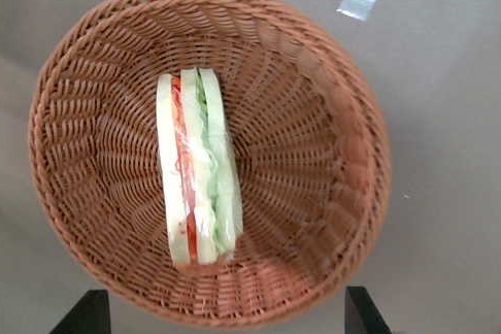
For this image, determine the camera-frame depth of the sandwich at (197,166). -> 28.3 centimetres
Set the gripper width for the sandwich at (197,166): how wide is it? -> 5.4 centimetres
